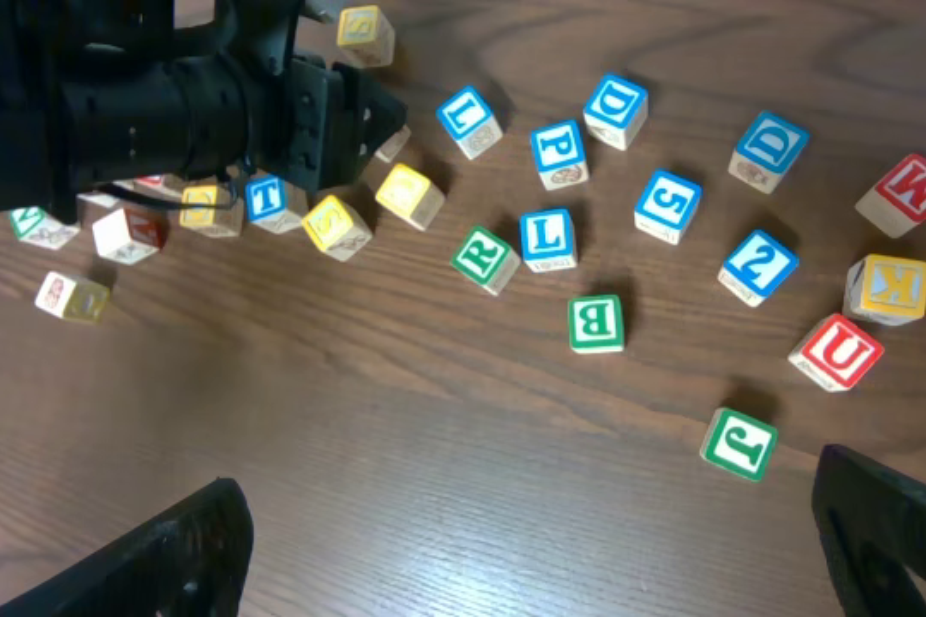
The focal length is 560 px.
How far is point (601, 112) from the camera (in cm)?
34.6
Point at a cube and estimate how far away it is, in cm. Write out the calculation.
Location: (907, 196)
Edge pixels: (886, 174), (925, 218)
Size in pixels = sqrt((925 - 886)^2 + (218 - 174)^2) = 59 px
Actual size ≈ 3.0 cm
Depth = focal length * actual size / size in pixels = 560 * 3.0 / 59 = 28.5 cm
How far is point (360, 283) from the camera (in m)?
0.397
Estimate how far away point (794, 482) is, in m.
0.311
